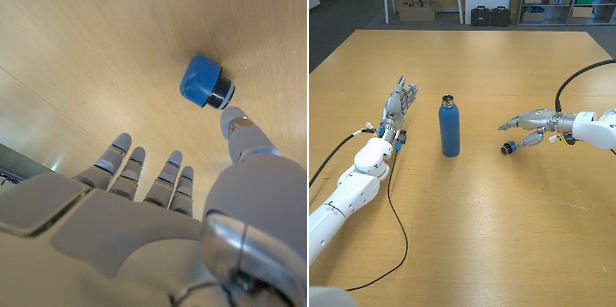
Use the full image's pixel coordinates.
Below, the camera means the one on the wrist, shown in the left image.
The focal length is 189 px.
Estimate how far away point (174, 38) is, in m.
0.20
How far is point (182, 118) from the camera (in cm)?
31.0
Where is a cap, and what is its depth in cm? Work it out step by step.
Position in the image: (205, 82)
Endpoints: (185, 71), (231, 97)
Apparent size = √((231 − 185)² + (97 − 71)²) = 53 px
Actual size ≈ 5.3 cm
Depth = focal length × actual size / apparent size = 189 × 5.3 / 53 = 18.9 cm
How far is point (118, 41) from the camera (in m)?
0.22
